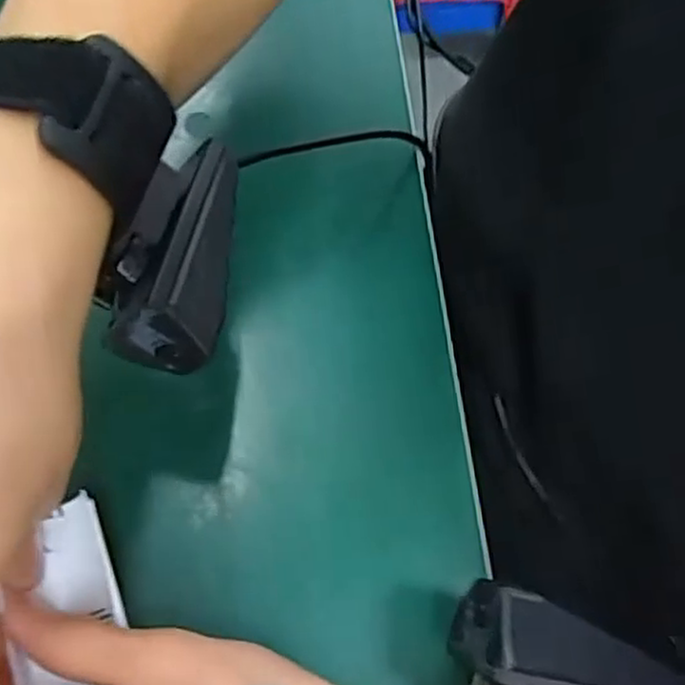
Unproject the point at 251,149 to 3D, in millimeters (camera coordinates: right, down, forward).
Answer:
(-54, -108, 422)

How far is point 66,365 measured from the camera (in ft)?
0.544

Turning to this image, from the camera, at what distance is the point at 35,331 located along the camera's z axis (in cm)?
15.5

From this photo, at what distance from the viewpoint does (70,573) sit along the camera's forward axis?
0.789ft

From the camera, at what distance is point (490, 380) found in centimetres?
37.1

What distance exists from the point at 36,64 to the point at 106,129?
2.1 centimetres

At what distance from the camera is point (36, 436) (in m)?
0.161

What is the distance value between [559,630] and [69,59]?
0.212m

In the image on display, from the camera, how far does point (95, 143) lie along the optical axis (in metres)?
0.170

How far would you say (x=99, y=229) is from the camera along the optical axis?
0.172 metres

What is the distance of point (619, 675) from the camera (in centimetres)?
23.5

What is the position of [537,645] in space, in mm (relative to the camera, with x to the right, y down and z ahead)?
(58, 93, 226)

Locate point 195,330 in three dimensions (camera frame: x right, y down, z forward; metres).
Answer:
(-0.042, -0.003, 0.205)

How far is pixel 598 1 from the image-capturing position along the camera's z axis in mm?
251
